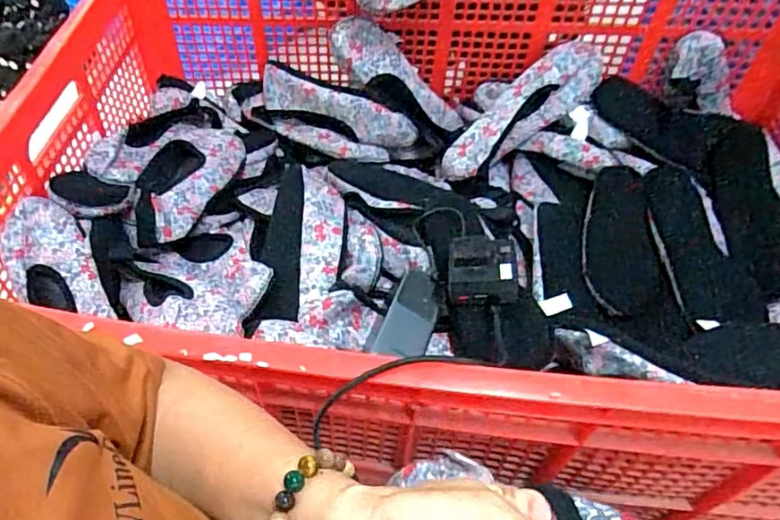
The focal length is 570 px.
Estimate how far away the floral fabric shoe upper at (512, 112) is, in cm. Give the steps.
Edge pixels: (440, 165), (603, 60)
True size parallel to the image plane ≈ 28.9 cm
Size in the image = √((603 - 440)² + (165 - 60)²) = 194 px
Distance = focal length · true size / size in the image = 570 · 28.9 / 194 = 84.9 cm
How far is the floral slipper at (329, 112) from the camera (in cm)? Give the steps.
Edge pixels: (258, 95), (416, 151)
True size parallel to the image plane ≈ 26.1 cm
Size in the image = √((416 - 258)² + (151 - 95)²) = 168 px
Distance = focal length · true size / size in the image = 570 · 26.1 / 168 = 88.6 cm
